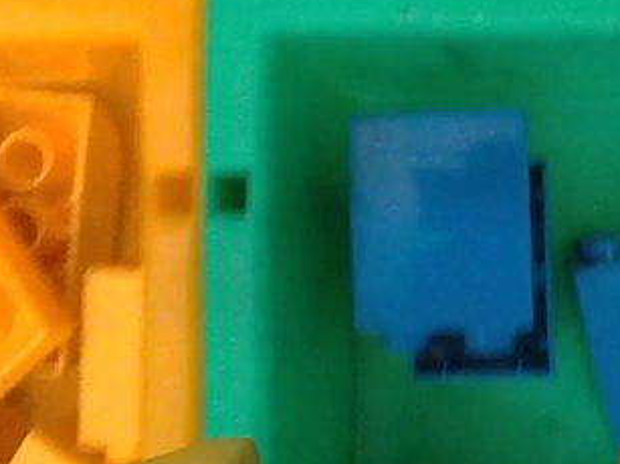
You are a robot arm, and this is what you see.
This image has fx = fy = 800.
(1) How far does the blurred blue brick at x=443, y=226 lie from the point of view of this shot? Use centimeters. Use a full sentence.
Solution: The blurred blue brick at x=443, y=226 lies at roughly 13.7 centimeters from the camera.
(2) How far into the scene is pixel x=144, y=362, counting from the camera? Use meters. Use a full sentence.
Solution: Along the camera's viewing axis, pixel x=144, y=362 is 0.131 meters out.
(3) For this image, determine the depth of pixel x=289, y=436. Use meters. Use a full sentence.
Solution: Pixel x=289, y=436 is at a depth of 0.137 meters.
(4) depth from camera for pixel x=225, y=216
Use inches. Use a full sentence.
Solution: Pixel x=225, y=216 lies at roughly 4.9 inches from the camera.
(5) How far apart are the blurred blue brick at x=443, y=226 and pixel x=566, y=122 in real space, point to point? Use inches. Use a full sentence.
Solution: The straight-line distance between the blurred blue brick at x=443, y=226 and pixel x=566, y=122 is 2.5 inches.
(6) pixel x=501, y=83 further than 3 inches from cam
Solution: Yes.
